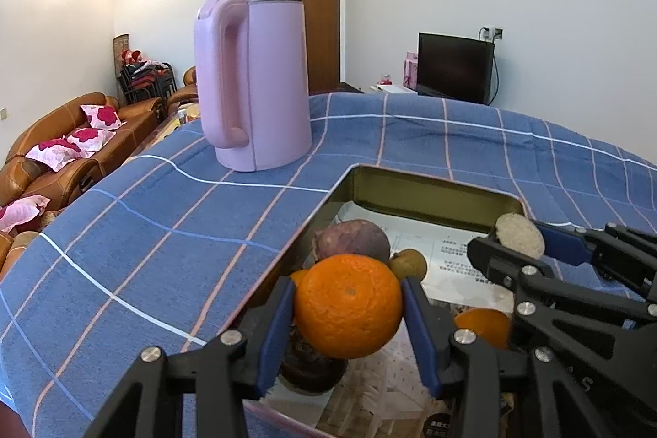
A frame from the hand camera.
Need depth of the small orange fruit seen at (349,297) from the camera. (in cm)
approx. 10.3 cm
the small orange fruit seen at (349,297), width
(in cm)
approx. 4.3 cm
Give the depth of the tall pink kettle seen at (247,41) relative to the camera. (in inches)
approx. 9.4 in
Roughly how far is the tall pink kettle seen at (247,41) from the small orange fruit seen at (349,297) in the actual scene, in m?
approx. 0.272 m
